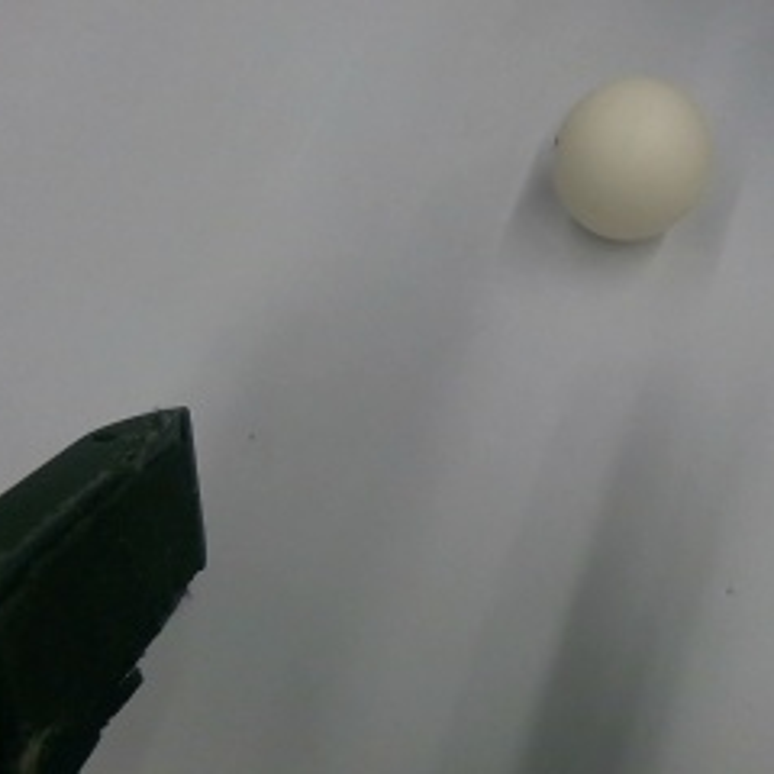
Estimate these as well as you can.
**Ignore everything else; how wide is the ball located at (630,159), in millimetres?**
39 millimetres

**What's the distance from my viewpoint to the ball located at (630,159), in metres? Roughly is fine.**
0.17 metres

